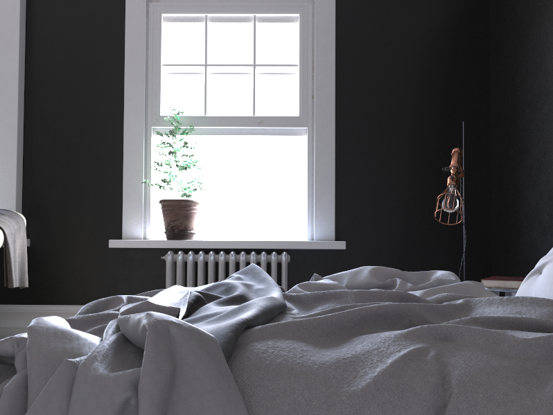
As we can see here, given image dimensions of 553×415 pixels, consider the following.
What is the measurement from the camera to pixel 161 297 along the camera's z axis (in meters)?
2.39

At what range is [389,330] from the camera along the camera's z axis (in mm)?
1814

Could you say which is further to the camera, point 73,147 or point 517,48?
point 73,147

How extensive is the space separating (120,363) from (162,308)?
203 mm

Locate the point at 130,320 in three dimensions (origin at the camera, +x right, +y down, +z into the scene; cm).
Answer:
(-33, 26, 139)

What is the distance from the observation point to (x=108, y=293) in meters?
5.40

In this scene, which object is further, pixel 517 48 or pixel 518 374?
pixel 517 48

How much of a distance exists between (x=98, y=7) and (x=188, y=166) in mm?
1758

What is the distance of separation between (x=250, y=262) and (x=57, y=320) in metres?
3.47

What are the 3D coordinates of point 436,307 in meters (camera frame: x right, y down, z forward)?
(0.52, 0.32, 1.99)

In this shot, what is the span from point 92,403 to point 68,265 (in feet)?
14.7

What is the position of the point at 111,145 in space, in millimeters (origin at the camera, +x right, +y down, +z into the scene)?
(-1479, -557, 5467)

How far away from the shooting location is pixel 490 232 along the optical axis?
17.9 ft

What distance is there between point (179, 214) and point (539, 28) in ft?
10.2

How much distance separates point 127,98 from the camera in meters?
5.35

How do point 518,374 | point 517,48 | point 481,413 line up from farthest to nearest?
1. point 517,48
2. point 518,374
3. point 481,413

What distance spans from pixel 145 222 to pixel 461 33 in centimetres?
327

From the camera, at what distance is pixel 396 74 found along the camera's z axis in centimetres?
552

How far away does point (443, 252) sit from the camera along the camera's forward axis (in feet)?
17.9

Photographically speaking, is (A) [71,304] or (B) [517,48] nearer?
(B) [517,48]

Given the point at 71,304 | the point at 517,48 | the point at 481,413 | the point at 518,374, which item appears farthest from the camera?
the point at 71,304

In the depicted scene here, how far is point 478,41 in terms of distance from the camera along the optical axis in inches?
218

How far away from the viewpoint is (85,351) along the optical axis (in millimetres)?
1403
